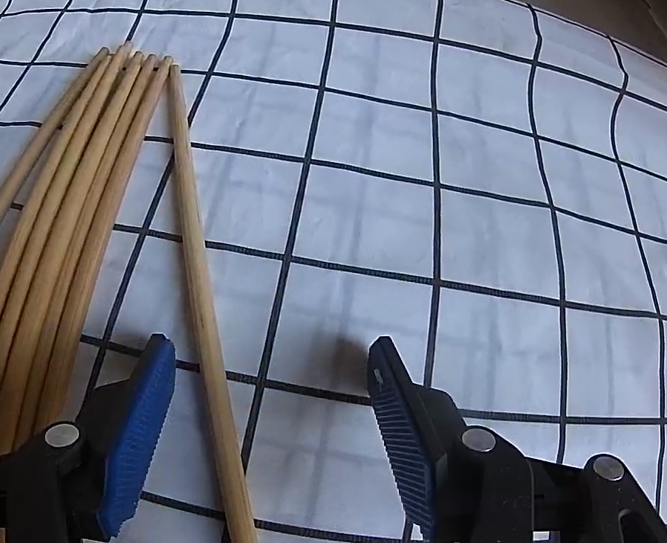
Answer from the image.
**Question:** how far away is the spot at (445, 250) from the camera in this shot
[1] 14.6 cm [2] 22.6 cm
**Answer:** [1] 14.6 cm

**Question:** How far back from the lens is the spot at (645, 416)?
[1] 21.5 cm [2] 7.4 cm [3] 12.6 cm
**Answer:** [3] 12.6 cm

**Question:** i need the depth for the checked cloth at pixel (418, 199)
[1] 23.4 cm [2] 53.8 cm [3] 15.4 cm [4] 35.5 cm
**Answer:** [3] 15.4 cm

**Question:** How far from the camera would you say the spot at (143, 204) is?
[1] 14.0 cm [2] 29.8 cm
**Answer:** [1] 14.0 cm

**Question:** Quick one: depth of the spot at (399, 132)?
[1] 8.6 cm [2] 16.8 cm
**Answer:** [2] 16.8 cm

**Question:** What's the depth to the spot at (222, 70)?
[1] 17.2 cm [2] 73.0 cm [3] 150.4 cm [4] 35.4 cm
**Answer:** [1] 17.2 cm

